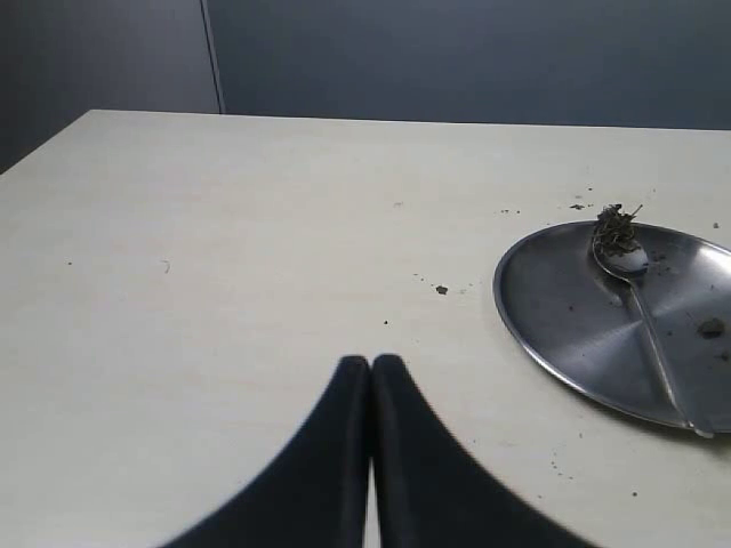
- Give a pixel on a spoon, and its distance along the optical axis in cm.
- (645,314), 37.8 centimetres
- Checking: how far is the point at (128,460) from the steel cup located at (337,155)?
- not in frame
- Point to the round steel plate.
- (571,309)
